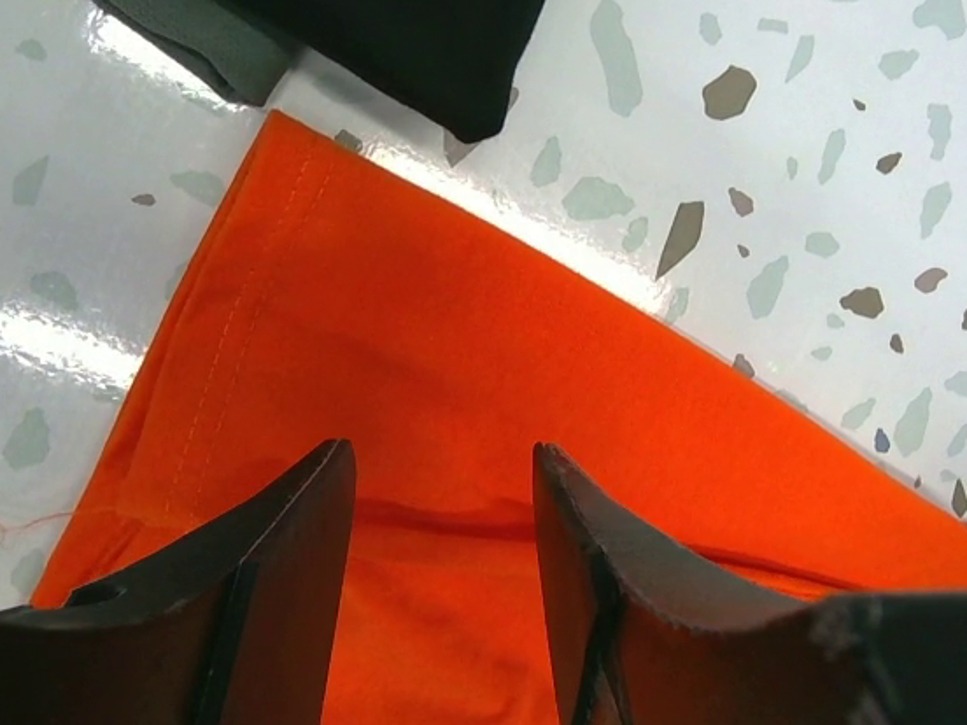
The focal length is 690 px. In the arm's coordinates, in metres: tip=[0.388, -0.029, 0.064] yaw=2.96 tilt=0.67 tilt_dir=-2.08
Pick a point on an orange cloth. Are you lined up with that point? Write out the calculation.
Orange cloth: pixel (349, 309)
Spot straight below the gripper: (405, 393)
Offset right in the picture: about -0.015 m
Offset up in the picture: about 0.025 m
Picture right, in the arm's axes = (cos(yaw), sin(yaw)) = (cos(2.96), sin(2.96)) = (-0.984, 0.181)
Picture up, in the arm's axes = (-sin(yaw), cos(yaw)) = (-0.181, -0.984)
Move = offset right * picture right + offset up * picture up = -0.015 * (-0.984, 0.181) + 0.025 * (-0.181, -0.984) = (0.010, -0.027) m
Target = tip + move = (0.388, -0.029) + (0.010, -0.027) = (0.398, -0.056) m
Length of the move = sqrt(0.010^2 + (-0.027)^2) = 0.029 m
Lined up (within 0.02 m)? 0.029 >= 0.02, so no
